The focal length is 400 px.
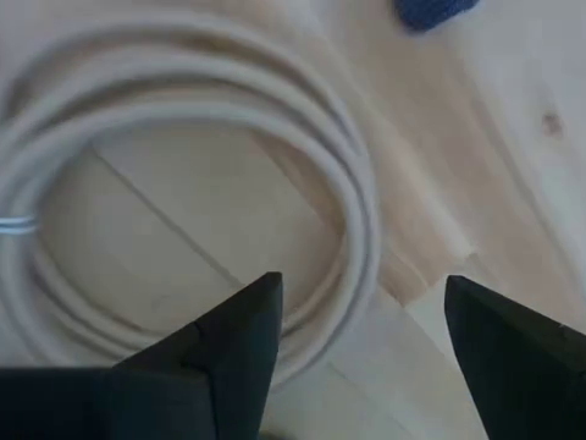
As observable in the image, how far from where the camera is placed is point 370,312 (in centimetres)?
18.7

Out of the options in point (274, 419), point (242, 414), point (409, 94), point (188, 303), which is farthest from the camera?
point (274, 419)

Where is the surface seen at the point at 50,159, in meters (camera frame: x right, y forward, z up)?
(-0.079, 0.138, 0.020)

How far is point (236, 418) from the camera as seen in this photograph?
0.07m

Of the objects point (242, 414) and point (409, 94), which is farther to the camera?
point (409, 94)

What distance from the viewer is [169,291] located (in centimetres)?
17.0

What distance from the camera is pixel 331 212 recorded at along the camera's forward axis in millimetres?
165

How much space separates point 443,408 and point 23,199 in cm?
22.3

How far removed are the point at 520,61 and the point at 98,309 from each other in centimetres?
19.9

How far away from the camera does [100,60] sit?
0.443 ft

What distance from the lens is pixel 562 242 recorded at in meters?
0.19

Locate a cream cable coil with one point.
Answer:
(181, 183)

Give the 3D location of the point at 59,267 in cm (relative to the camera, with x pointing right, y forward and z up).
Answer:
(-9.0, 16.1, -1.8)

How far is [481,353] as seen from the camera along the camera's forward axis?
8.3cm

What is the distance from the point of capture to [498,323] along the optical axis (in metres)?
0.07

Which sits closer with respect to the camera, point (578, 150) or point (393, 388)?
point (578, 150)

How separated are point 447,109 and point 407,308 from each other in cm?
9.4

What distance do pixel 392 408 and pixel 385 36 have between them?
18.5 cm
